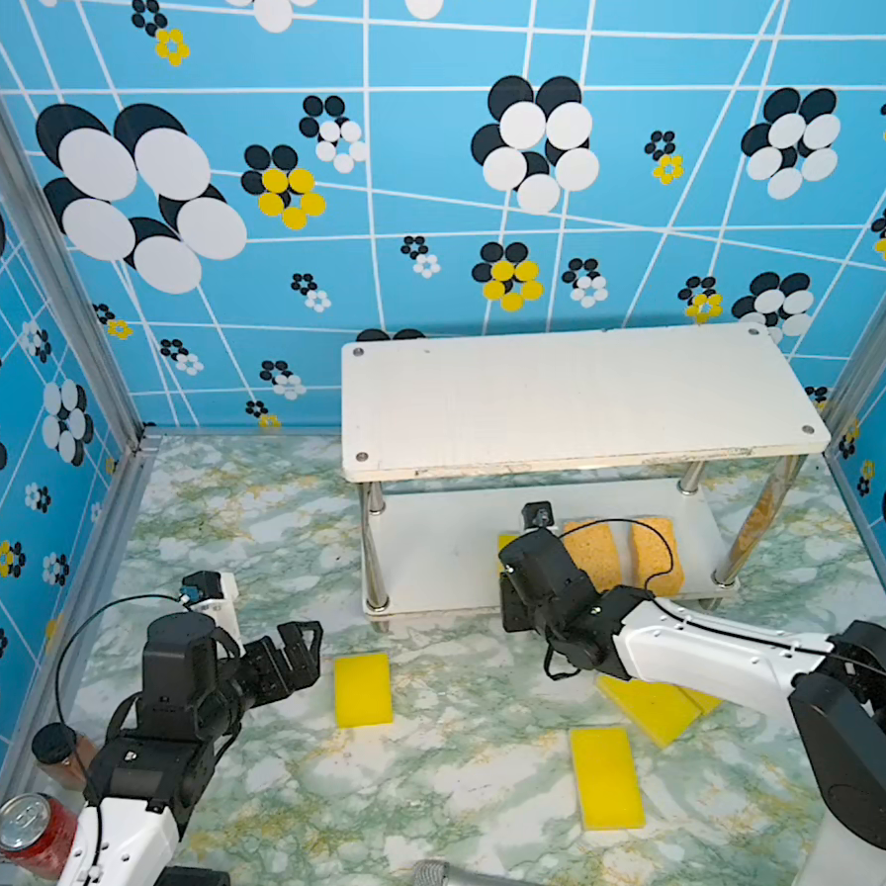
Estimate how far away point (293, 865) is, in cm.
80.5
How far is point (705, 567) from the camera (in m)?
0.994
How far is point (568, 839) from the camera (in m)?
0.826
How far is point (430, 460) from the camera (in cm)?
72.3
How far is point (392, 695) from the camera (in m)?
0.921
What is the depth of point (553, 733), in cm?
90.1
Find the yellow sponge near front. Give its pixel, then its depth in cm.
(604, 759), 89.5 cm
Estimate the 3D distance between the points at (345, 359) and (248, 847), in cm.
56.4
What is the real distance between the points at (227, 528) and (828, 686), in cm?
85.8
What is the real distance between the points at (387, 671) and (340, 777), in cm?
14.0
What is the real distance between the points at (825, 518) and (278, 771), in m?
0.873
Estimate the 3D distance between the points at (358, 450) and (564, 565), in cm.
23.5
